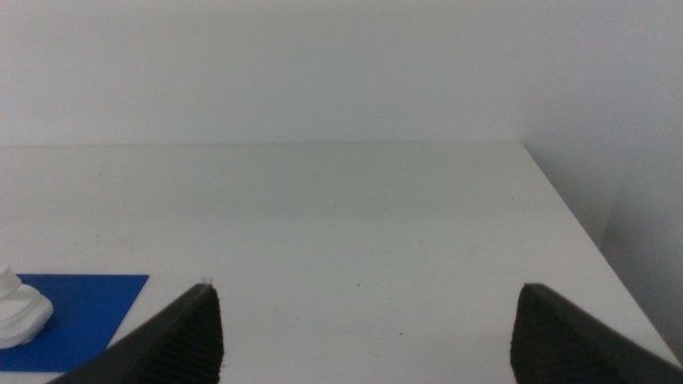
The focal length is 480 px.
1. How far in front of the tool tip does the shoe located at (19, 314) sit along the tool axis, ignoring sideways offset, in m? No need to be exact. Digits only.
0.18
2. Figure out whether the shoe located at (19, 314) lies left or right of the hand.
left
